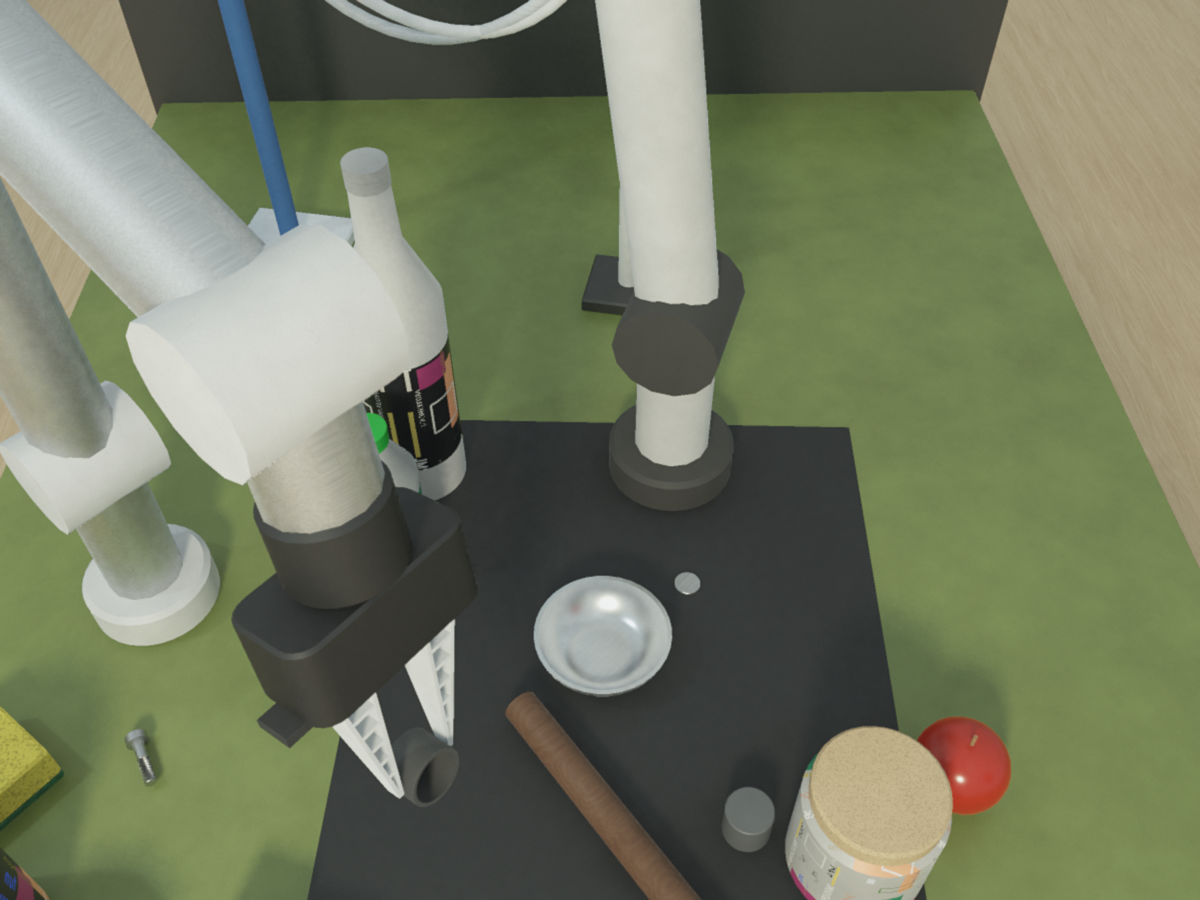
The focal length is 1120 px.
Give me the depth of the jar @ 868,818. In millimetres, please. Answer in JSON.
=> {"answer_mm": 631}
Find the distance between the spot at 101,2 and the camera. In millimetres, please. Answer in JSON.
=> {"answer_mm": 2786}
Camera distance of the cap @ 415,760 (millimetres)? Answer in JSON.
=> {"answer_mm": 580}
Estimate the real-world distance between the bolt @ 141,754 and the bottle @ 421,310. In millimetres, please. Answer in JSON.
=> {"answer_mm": 356}
